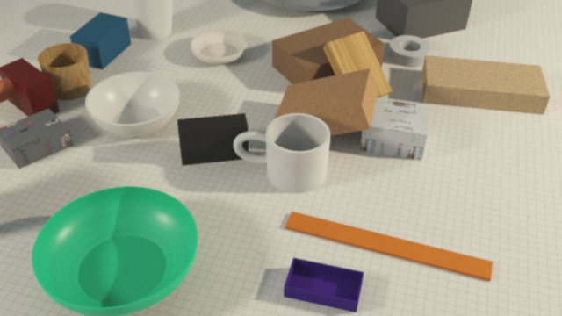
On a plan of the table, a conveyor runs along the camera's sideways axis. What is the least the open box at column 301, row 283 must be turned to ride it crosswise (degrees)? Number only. 77
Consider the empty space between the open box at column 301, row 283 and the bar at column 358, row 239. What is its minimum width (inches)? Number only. 1.7
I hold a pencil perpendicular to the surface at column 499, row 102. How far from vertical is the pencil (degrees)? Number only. 90
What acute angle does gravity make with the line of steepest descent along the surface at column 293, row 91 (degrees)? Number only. 67
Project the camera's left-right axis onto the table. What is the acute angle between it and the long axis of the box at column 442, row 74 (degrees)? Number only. 8
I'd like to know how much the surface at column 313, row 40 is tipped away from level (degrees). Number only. 0
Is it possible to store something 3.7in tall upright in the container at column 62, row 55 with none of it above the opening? no
